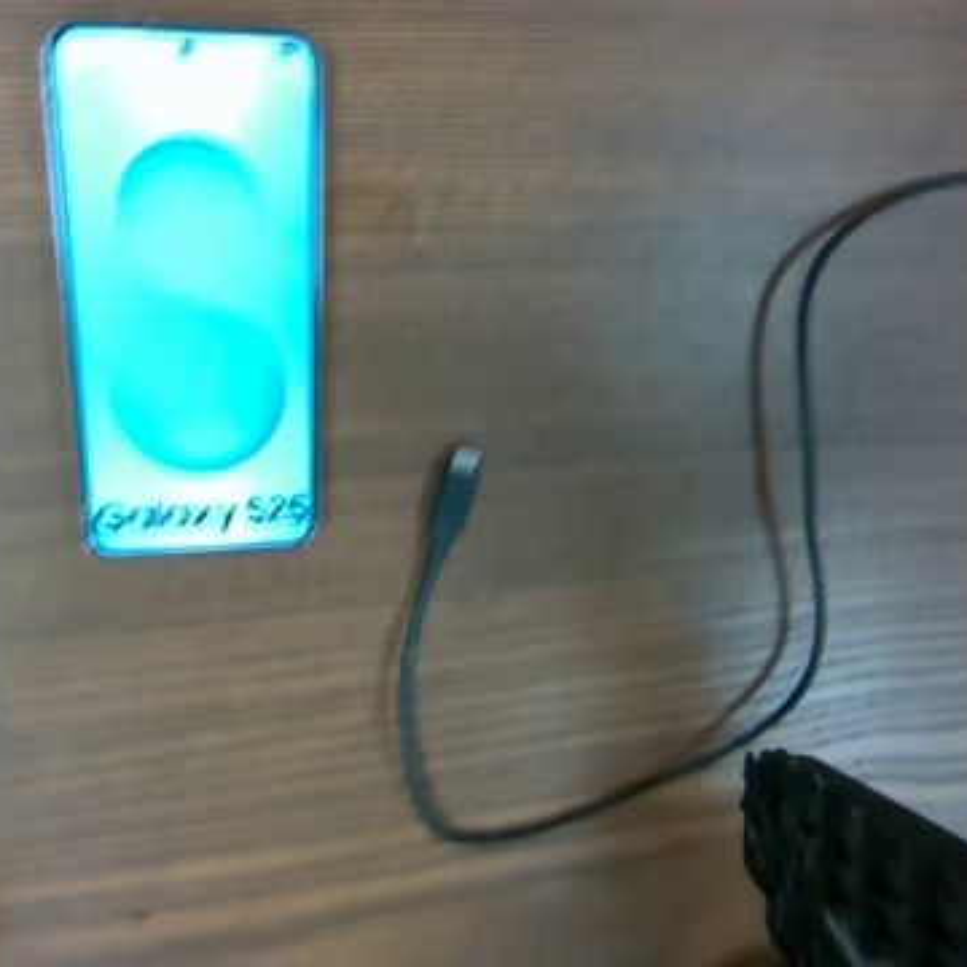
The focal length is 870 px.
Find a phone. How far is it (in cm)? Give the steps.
Pixel: (181, 106)
Endpoints: (63, 290), (318, 290)
Size in pixels = 318 - 63 = 255 px
Actual size ≈ 7.0 cm
Distance = focal length × actual size / size in pixels = 870 × 7.0 / 255 = 23.9 cm
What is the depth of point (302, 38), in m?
0.230
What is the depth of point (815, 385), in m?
0.308
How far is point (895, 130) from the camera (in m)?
0.284
